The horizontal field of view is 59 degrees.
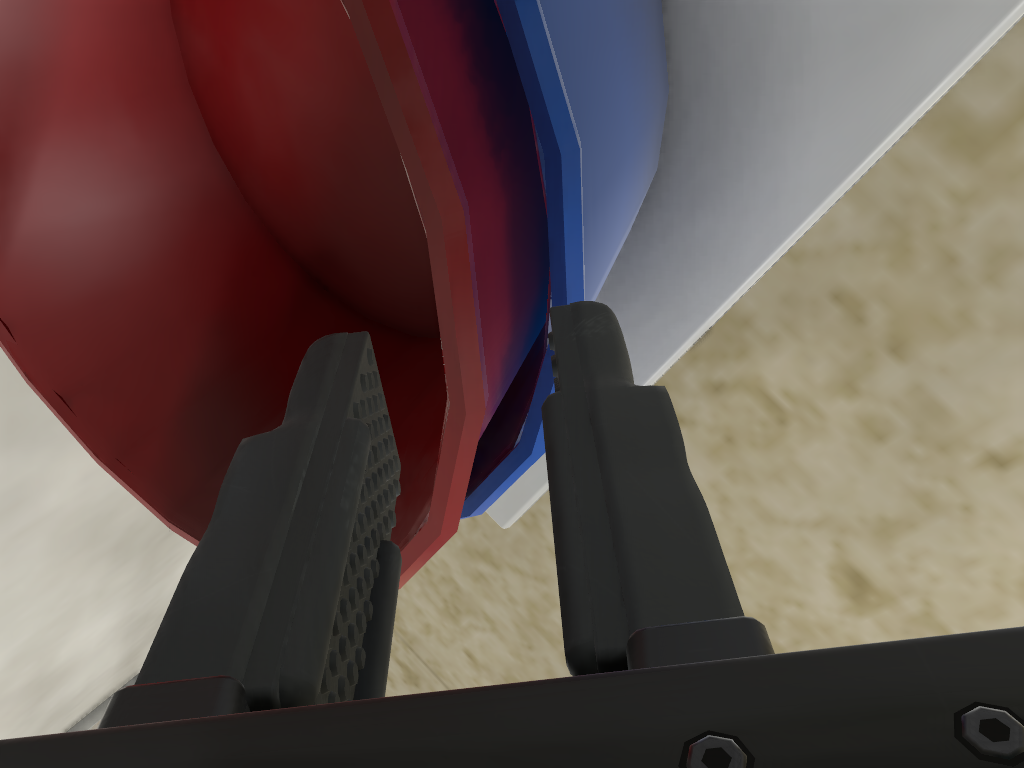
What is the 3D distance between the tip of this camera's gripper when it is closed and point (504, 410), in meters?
0.120

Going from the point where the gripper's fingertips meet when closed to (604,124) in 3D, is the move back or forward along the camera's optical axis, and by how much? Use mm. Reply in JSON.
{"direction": "forward", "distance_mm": 52}

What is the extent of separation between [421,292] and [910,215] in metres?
0.674

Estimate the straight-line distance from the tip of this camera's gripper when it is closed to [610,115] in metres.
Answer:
0.090

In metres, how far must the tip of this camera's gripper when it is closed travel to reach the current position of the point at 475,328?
0.014

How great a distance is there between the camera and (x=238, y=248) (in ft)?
1.161

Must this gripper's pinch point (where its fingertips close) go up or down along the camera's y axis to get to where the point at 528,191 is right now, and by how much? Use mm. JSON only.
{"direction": "up", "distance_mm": 42}

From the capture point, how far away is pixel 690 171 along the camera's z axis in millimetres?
271

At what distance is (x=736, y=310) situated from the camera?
101.2cm

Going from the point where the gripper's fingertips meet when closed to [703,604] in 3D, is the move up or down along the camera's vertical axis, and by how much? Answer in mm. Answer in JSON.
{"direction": "down", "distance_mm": 20}

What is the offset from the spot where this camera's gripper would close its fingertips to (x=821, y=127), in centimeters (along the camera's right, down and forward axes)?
(9.0, -7.0, 8.7)

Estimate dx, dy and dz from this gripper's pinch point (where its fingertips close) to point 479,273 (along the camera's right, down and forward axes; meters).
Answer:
(0.001, -0.022, 0.018)

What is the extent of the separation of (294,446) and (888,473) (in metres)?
0.993

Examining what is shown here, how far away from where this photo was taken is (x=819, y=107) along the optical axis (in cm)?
23.8

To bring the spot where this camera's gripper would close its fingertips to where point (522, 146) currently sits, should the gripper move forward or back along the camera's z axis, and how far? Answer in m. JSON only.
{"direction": "forward", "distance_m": 0.032}

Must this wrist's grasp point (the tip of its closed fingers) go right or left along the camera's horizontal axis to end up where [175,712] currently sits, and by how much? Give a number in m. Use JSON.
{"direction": "left", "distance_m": 0.023}

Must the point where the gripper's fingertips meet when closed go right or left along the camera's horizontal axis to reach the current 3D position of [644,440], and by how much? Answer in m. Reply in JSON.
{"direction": "right", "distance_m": 0.023}

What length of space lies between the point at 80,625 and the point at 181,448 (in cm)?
135.1

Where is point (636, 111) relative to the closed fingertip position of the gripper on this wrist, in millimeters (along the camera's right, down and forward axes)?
(39, -71, 77)

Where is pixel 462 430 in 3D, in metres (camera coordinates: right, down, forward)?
(-0.010, 0.009, 0.174)
